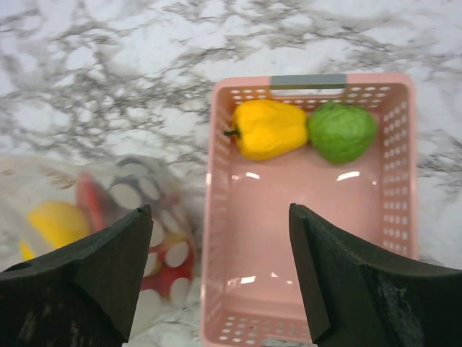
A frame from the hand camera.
Along the approach axis, how far is the yellow pepper @ (270, 128) ahead of the jaws?
(A) 351 millimeters (B) 79 millimeters (C) 38 millimeters (D) 167 millimeters
Answer: (D)
Need the left-right offset of the yellow pepper @ (270, 128) wrt the fingertips.
(A) 49 millimeters right (B) 49 millimeters left
Answer: (A)
